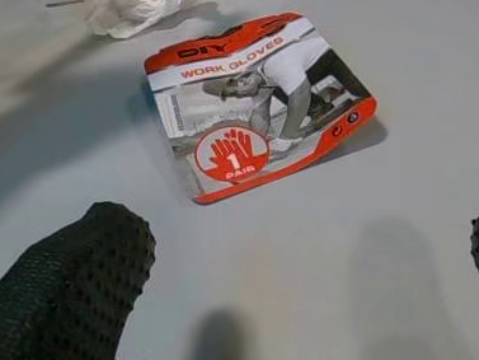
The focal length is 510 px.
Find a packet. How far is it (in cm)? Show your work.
Pixel: (256, 98)
Edges: (166, 132), (349, 71)
Size in pixels = sqrt((349 - 166)^2 + (132 - 71)^2) = 193 px
Real size ≈ 7.1 cm
Depth = focal length * real size / size in pixels = 510 * 7.1 / 193 = 18.8 cm
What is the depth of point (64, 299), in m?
0.07
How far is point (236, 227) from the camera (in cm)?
16.3
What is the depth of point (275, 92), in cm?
19.4
